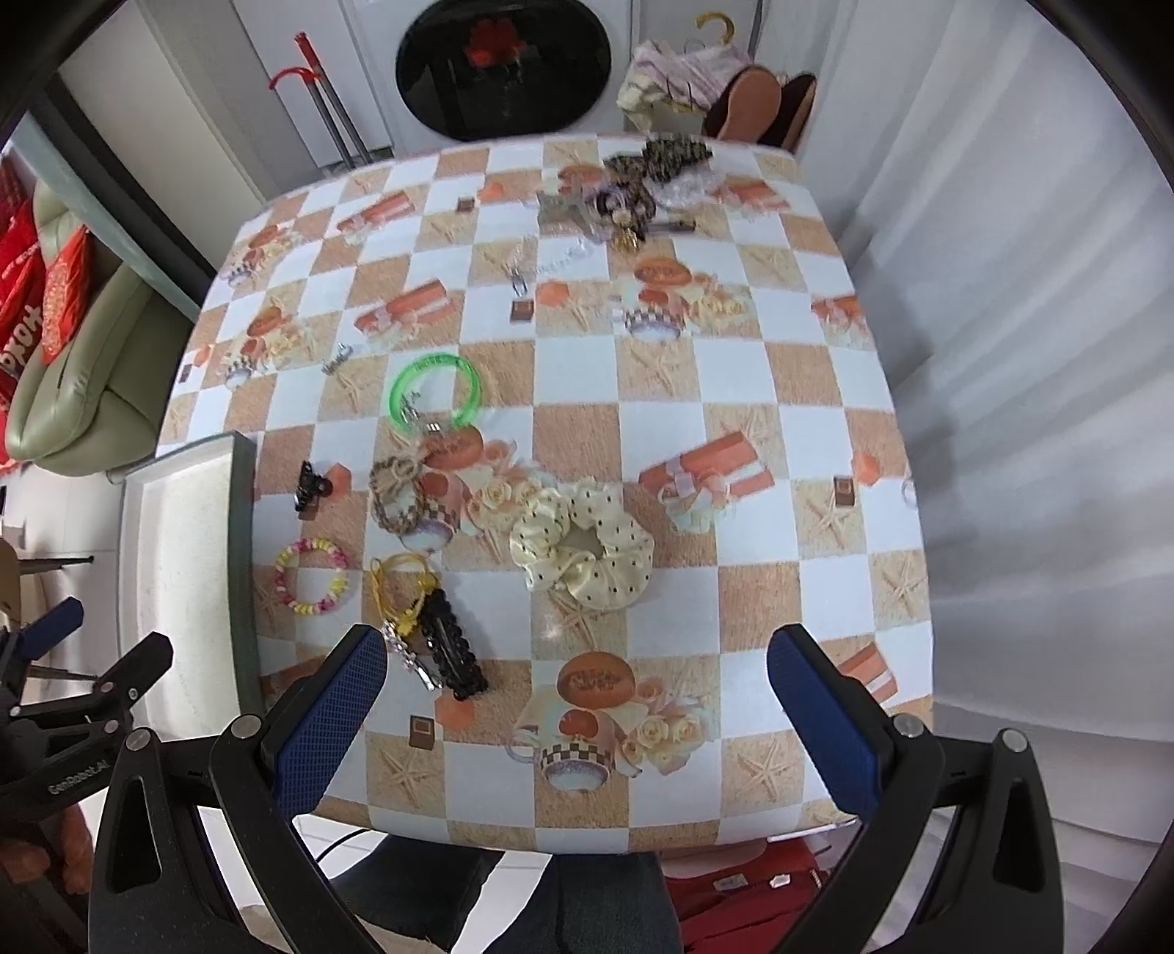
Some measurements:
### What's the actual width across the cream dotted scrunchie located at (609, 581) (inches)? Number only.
3.7

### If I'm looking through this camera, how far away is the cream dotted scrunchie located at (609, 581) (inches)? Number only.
11.4

